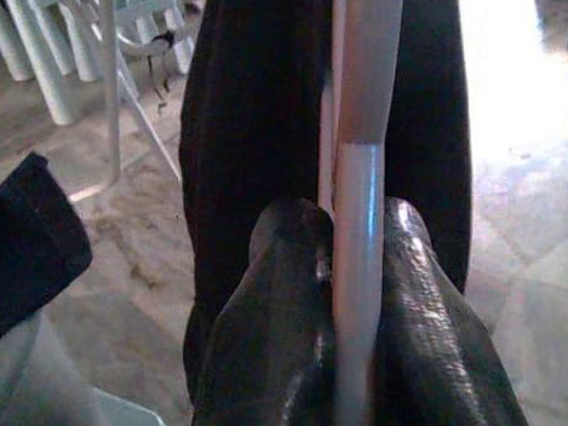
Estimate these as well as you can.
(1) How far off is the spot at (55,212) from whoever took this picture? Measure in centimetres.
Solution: 30.4 cm
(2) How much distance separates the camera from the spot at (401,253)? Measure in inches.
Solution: 2.7 in
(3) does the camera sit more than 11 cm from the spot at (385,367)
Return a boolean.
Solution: false
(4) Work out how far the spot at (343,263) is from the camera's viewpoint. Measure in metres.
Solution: 0.062 m
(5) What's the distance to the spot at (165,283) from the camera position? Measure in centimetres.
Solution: 105.9 cm
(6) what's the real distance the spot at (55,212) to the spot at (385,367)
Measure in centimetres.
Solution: 28.9 cm
